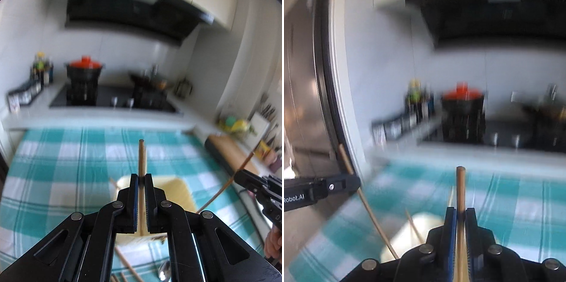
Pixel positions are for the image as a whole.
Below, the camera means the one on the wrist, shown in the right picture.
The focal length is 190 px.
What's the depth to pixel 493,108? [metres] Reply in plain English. In camera coordinates, pixel 493,108 has a depth of 1.079 m.
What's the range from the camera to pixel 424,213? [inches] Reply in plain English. Pixel 424,213 lies at roughly 19.5 in from the camera.
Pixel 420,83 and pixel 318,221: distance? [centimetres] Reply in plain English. distance from pixel 420,83 to pixel 318,221 is roughly 163.7 cm
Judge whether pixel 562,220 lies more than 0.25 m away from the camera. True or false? True.
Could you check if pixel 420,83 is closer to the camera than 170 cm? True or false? True.
